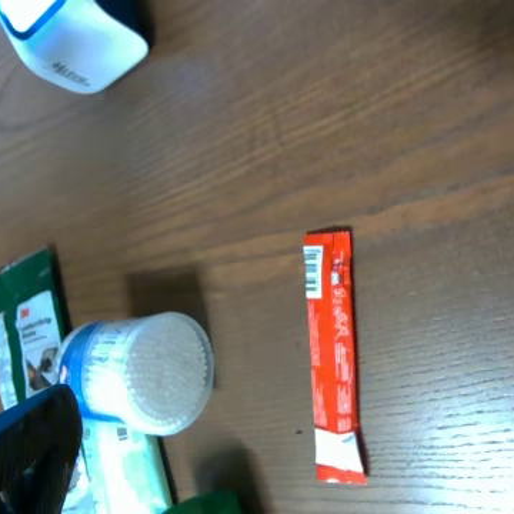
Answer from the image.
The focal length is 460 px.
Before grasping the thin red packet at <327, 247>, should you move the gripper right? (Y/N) Y
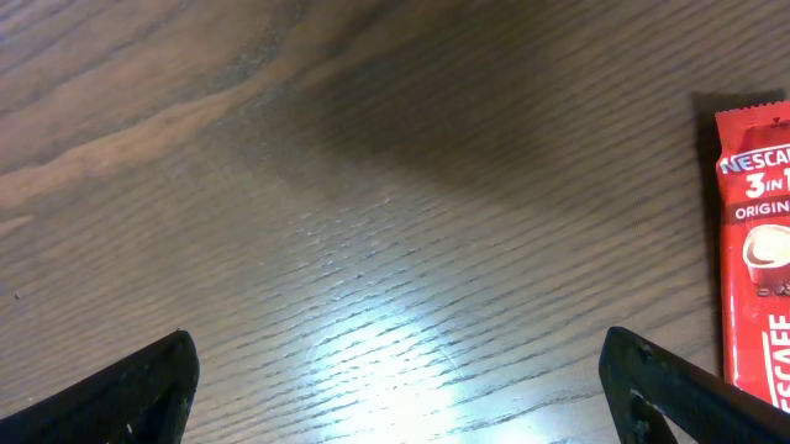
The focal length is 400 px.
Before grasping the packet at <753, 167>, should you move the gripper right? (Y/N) Y
